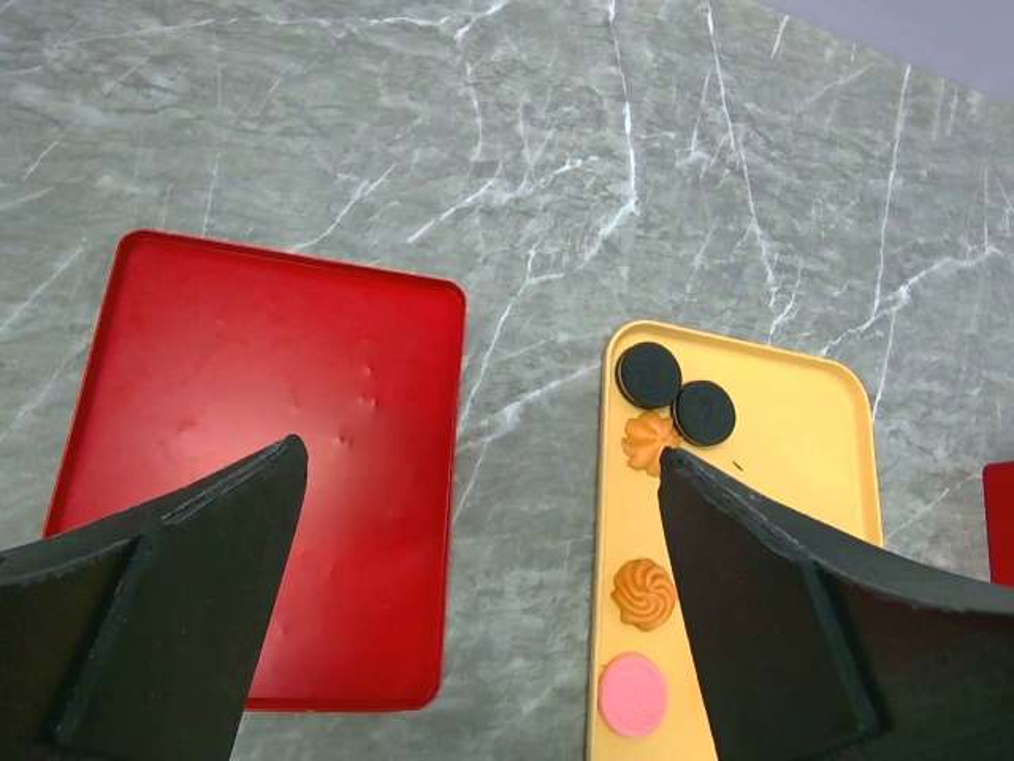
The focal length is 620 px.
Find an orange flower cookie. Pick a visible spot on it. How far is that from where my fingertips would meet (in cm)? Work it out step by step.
Where the fingertips would meet: pixel (479, 458), depth ~ 14.9 cm
Orange flower cookie: pixel (650, 432), depth ~ 40.9 cm
Ahead = object depth - fingertip depth = 40.9 - 14.9 = 26.0 cm
Right of the fingertips ~ 10.2 cm
Down from the fingertips ~ 1.3 cm
Total distance = sqrt(ahead**2 + right**2 + down**2) = sqrt(26.0**2 + 10.2**2 + 1.3**2) = 28.0 cm
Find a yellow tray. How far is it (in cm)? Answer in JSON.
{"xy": [797, 447], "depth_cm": 44.9}
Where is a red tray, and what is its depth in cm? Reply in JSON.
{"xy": [230, 347], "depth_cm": 35.3}
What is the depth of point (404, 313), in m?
0.389
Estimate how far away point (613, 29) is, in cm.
51.2
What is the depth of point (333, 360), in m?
0.368
